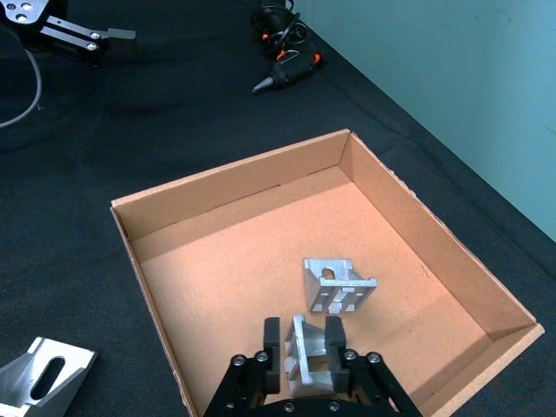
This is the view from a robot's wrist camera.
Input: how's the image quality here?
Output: it's evenly lit and clear enough to make out the main objects, though a little soft.
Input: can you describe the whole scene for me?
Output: an open cardboard box sits on a dark cloth, with two silver metal brackets inside and a black gripper reaching in at the bottom edge. another metal bracket lies outside the box at the lower left, and part of a black mechanical device with a grey cable shows at the top left. a black tool with a pointed tip and a coiled cord lies near a pale blue-green wall at the back.
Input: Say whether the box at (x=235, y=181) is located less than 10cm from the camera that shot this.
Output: Nope.
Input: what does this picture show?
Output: a black gripper at a silver metal bracket in an open cardboard box, with another bracket in the box behind it.
